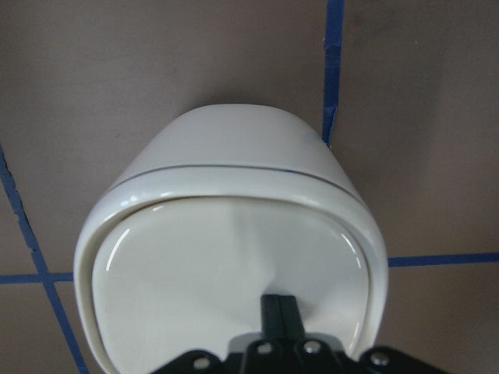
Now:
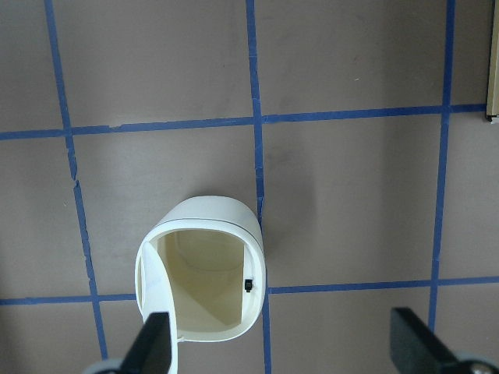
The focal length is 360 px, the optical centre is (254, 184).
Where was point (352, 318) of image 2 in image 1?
[459, 302]
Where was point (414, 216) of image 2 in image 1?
out of view
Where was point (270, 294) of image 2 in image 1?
hidden
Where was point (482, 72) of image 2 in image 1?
out of view
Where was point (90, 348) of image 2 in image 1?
[51, 343]
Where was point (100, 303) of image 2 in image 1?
[56, 284]
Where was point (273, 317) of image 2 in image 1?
hidden
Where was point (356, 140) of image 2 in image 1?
out of view
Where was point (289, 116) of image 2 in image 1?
out of view
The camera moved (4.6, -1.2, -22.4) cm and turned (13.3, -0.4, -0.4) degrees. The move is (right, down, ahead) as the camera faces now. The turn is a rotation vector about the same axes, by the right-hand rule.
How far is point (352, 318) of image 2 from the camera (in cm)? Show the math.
Same point in image 1: (459, 302)
Lens distortion: small
With the camera's turn undone = (459, 302) rotated by (-13.3, 0.4, 0.4) degrees = (485, 407)
Shift in x = 485 − 352 = 133 px
Pixels from centre = 485 − 254 = 231 px
Depth = (focal length × move right − pixels from centre × move ahead) / shift = (360 × 4.6 − 231 × (-22.4)) / 133 = (1656 − (-5174.4)) / 133 = 6830.4 / 133 = 51.4 cm
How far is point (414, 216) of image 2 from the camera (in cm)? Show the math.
Same point in image 1: out of view, so can't triangulate
Depth by eye ≈ 47.9 cm
